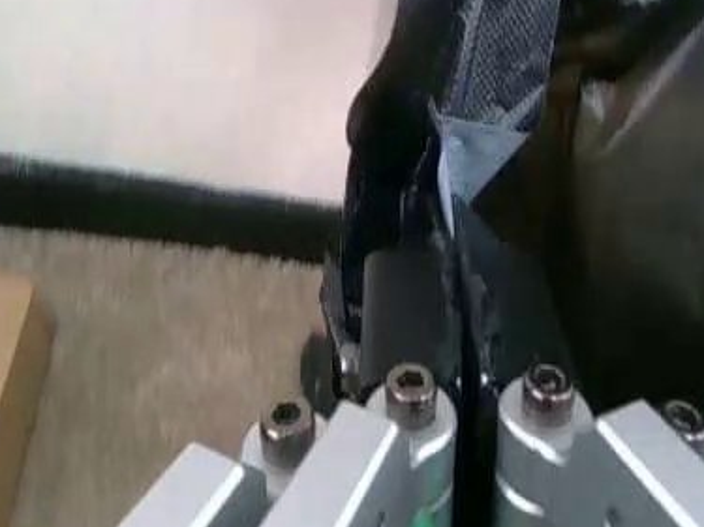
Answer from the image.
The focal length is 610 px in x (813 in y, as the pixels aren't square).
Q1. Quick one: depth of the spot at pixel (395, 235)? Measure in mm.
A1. 134 millimeters

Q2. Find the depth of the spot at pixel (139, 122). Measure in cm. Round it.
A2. 42 centimeters

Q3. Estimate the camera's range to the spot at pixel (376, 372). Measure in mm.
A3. 99 millimeters

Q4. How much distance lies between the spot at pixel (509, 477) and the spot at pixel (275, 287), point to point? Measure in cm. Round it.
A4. 41 centimeters

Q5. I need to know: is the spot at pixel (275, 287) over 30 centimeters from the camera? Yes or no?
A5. yes

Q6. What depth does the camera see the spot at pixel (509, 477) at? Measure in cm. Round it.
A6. 9 centimeters

